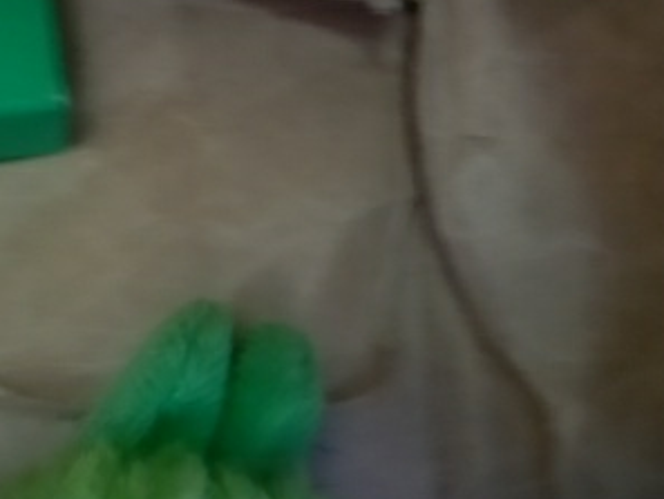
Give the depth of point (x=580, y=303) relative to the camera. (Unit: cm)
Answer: 9.9 cm
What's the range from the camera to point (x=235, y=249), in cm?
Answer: 9.8 cm
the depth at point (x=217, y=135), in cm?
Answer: 10.4 cm
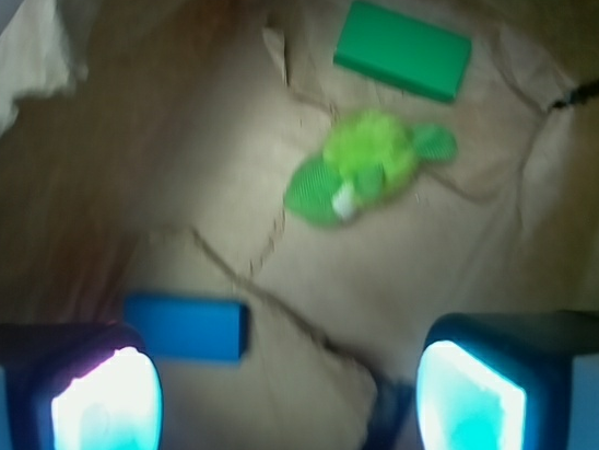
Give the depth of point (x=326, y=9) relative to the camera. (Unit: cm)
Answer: 19.6 cm
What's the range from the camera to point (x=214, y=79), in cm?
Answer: 20.4 cm
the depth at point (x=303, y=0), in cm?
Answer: 19.6 cm
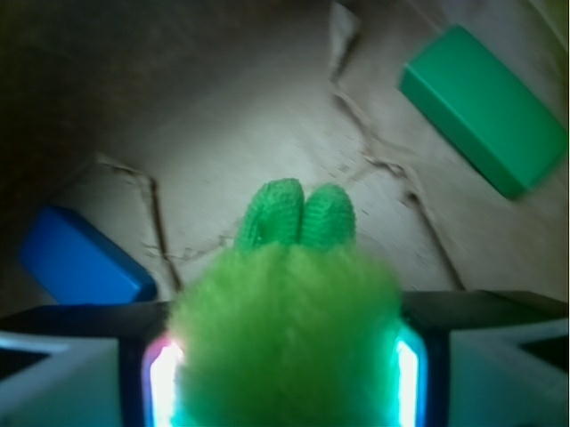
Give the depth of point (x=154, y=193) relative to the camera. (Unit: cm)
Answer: 14.6 cm
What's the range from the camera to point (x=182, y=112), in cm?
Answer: 15.0 cm
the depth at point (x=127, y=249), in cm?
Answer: 13.9 cm
